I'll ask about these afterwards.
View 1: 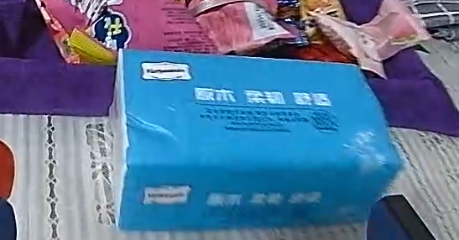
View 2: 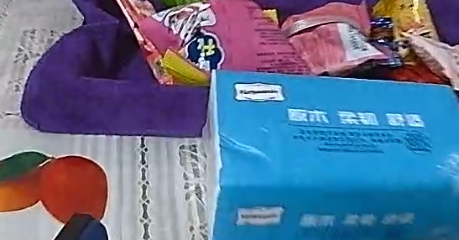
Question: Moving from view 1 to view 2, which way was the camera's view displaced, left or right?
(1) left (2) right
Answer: 1

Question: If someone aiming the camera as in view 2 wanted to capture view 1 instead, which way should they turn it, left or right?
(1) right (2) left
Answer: 1

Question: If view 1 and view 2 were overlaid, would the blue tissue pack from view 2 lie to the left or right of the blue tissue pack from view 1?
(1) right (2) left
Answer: 1

